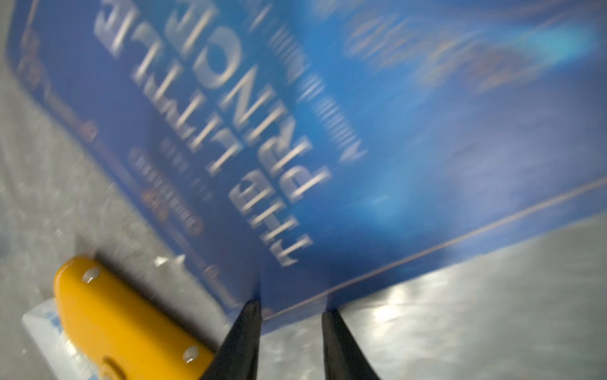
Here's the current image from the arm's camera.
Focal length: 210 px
Input: From the camera, how far is the spot at pixel (x=143, y=349)? Answer in centimeters. Roughly is fine. Write numbers in words.
Output: Twelve centimetres
Input: From the camera, how far is the spot at pixel (x=264, y=88)? Answer in centimeters. Roughly is fine. Write numbers in words.
Output: Six centimetres
Input: From the camera, how far is the spot at pixel (x=91, y=188)? Answer in centimeters. Roughly is fine. Write numbers in words.
Output: Twelve centimetres
Input: From the camera, how far is the spot at pixel (x=88, y=29)? Answer in centimeters. Roughly is fine. Write numbers in words.
Output: Eight centimetres
Input: From the camera, how far is the spot at pixel (x=43, y=295)? Answer in centimeters. Roughly is fine. Write numbers in words.
Output: Eighteen centimetres
Input: From the camera, how far is the spot at pixel (x=40, y=165)? Answer in centimeters. Roughly is fine. Write numbers in words.
Output: Thirteen centimetres
Input: What's the distance between the spot at pixel (x=88, y=29) and the spot at pixel (x=143, y=349)? Answer in centimeters. Roughly is fine. Write numbers in words.
Output: Fourteen centimetres
